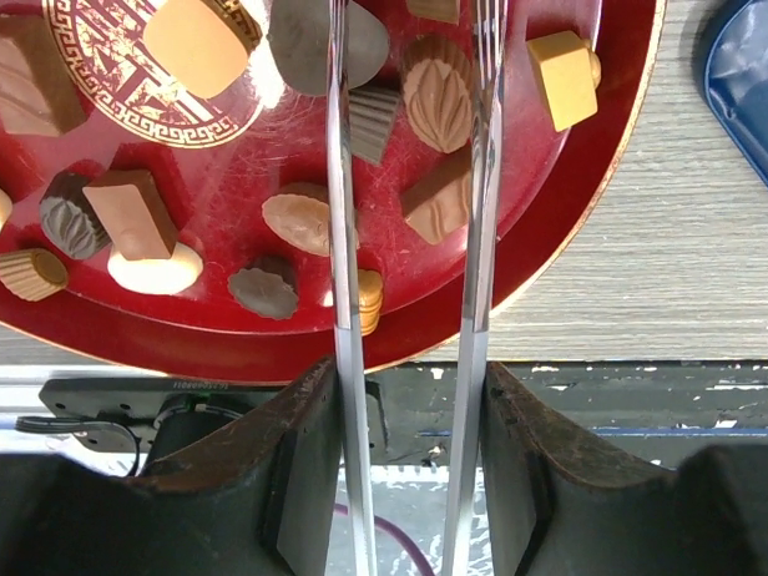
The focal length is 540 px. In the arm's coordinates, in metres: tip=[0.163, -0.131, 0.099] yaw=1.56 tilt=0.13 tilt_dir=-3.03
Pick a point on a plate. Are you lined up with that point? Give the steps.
Plate: at (228, 146)
Where the gripper would land: (413, 221)
Gap right in the image ≈ -0.068 m
Gap up in the image ≈ 0.022 m
Image right, in the arm's axes = (cos(yaw), sin(yaw)) = (cos(1.56), sin(1.56)) = (0.011, 1.000)
Image up, in the arm's axes = (-sin(yaw), cos(yaw)) = (-1.000, 0.011)
Move = gap right * image right + gap up * image up = -0.068 * (0.011, 1.000) + 0.022 * (-1.000, 0.011) = (-0.023, -0.068) m
Target = tip + move = (0.163, -0.131) + (-0.023, -0.068) = (0.140, -0.199) m
Distance to move = sqrt((-0.023)^2 + (-0.068)^2) = 0.072 m
Lined up (within 0.02 m)? 0.072 >= 0.02, so no
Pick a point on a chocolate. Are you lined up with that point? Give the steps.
Chocolate: at (8, 46)
Where the gripper would land: (413, 221)
Gap right in the image ≈ -0.122 m
Gap up in the image ≈ 0.063 m
Image right, in the arm's axes = (cos(yaw), sin(yaw)) = (cos(1.56), sin(1.56)) = (0.011, 1.000)
Image up, in the arm's axes = (-sin(yaw), cos(yaw)) = (-1.000, 0.011)
Move = gap right * image right + gap up * image up = -0.122 * (0.011, 1.000) + 0.063 * (-1.000, 0.011) = (-0.064, -0.121) m
Target = tip + move = (0.163, -0.131) + (-0.064, -0.121) = (0.099, -0.252) m
Distance to move = sqrt((-0.064)^2 + (-0.121)^2) = 0.137 m
Lined up (within 0.02 m)? 0.137 >= 0.02, so no
